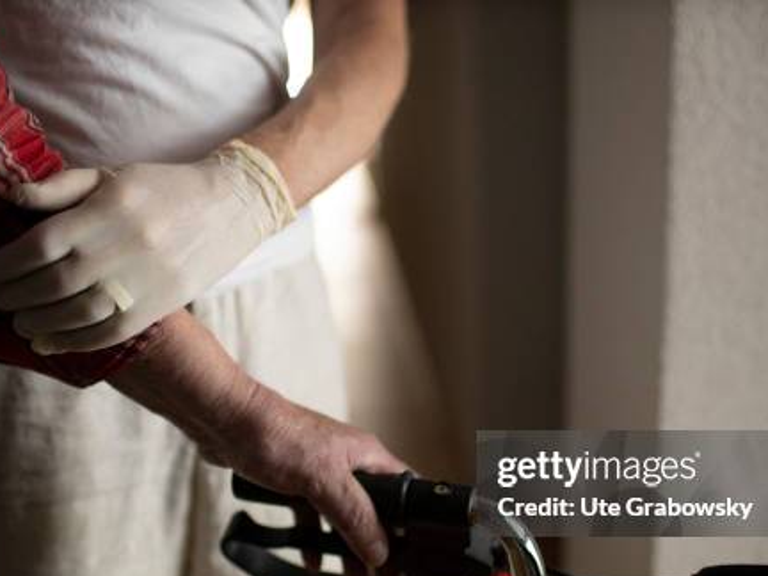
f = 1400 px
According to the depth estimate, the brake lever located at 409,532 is 795mm from the camera.
